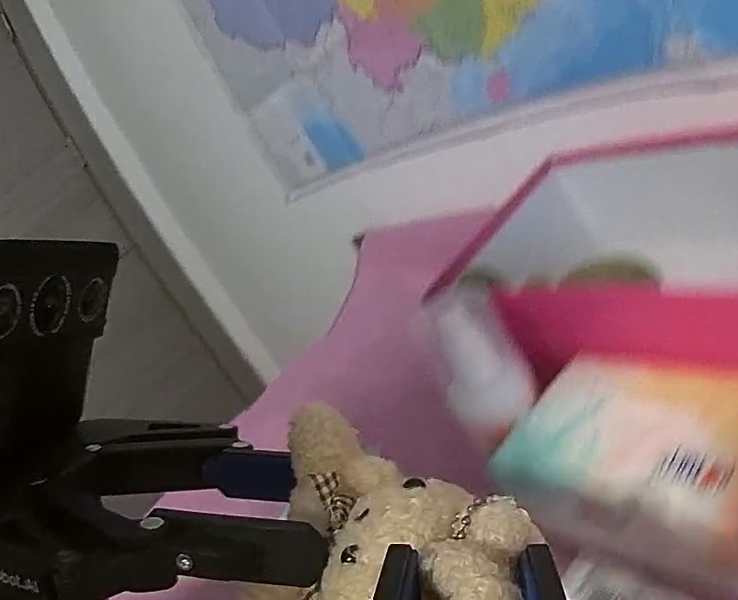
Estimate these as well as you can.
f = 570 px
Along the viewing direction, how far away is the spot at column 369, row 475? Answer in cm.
16 centimetres.
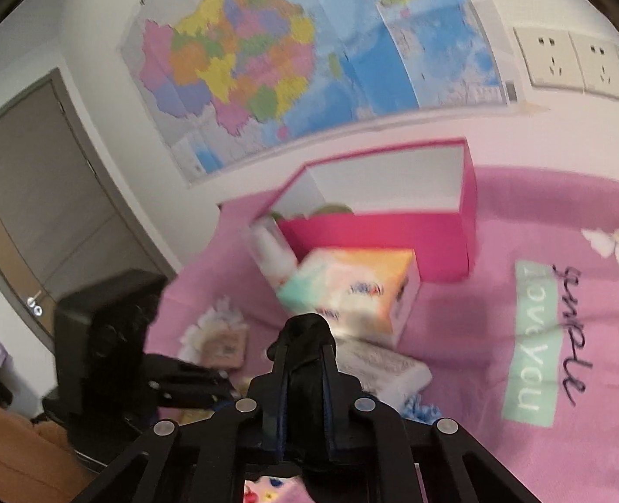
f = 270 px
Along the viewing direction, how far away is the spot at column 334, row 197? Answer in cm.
49 centimetres.
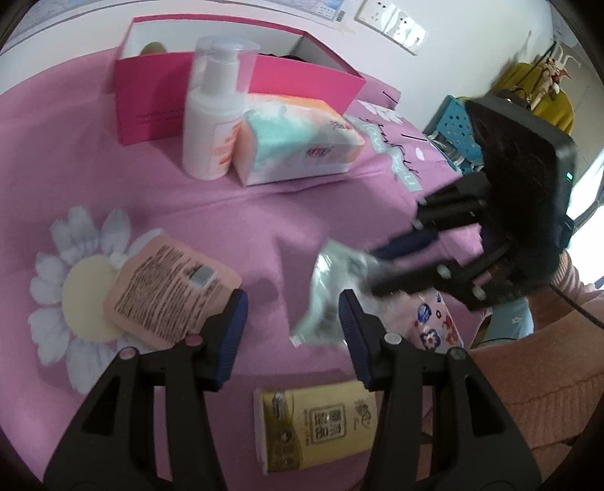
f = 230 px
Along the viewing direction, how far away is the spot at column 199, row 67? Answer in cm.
11 centimetres.
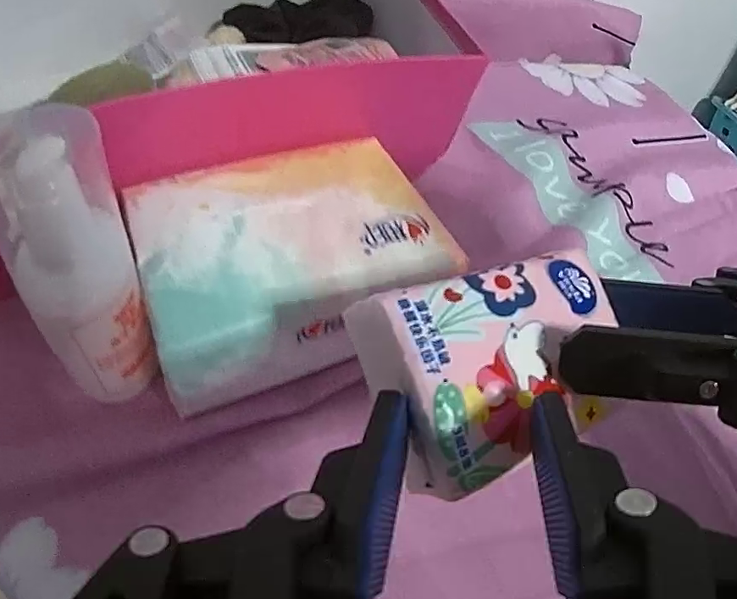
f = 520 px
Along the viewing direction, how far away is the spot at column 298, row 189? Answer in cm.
21 centimetres.
